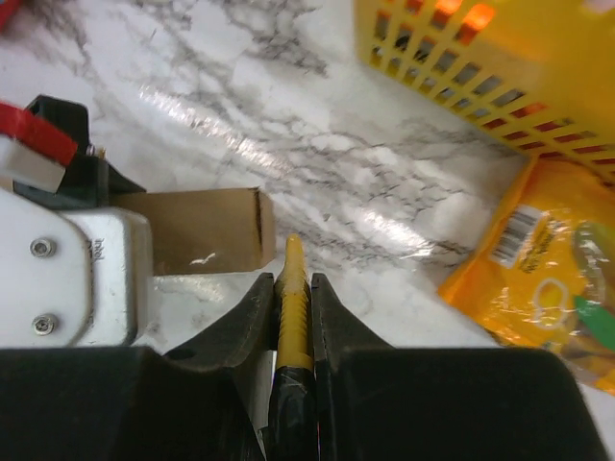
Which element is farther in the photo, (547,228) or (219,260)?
(547,228)

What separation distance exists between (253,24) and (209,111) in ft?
0.27

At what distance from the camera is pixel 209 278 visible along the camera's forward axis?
32.7cm

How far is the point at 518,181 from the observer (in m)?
0.29

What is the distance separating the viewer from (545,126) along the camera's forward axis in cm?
22.9

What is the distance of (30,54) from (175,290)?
0.23m

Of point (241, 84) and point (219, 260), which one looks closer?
point (219, 260)

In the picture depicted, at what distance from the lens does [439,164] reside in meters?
0.32

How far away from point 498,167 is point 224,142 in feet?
0.78

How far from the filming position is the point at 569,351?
267 mm

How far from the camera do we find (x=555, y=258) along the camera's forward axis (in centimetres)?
26.1

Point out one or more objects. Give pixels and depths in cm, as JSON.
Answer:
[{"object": "yellow packet", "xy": [538, 287], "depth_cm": 26.3}]

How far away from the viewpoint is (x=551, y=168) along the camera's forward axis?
266 millimetres

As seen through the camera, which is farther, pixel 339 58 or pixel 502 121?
pixel 339 58

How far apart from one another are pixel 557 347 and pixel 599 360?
0.096 ft

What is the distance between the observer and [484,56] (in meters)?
0.19

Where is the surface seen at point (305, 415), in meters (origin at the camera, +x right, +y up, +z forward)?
(-0.001, -0.039, 0.080)

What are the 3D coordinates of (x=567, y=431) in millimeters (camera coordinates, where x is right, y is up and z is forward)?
(21, -16, 30)
